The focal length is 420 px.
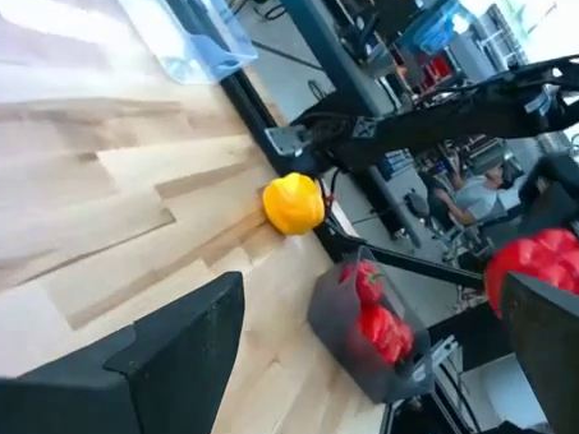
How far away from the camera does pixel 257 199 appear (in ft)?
1.960

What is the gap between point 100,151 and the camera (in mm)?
406

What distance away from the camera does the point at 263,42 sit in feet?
12.053

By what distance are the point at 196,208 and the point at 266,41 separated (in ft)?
11.859

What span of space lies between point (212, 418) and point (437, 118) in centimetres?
51.5

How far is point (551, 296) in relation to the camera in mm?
82

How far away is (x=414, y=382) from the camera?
21.64 inches

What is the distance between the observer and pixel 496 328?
0.635 meters

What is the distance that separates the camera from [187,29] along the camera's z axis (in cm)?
65.2

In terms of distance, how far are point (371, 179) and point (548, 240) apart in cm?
77.0

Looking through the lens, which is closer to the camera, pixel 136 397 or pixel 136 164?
pixel 136 397

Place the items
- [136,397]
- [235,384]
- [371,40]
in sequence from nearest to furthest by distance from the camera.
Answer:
[136,397], [235,384], [371,40]

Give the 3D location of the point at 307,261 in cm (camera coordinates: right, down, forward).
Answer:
(2.9, 6.7, 62.8)

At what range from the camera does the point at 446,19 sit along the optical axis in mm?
955

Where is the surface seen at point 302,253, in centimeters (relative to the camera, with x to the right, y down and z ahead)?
(2.1, 5.5, 62.5)

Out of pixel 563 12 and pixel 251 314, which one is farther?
pixel 563 12

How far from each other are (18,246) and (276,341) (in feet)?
0.878
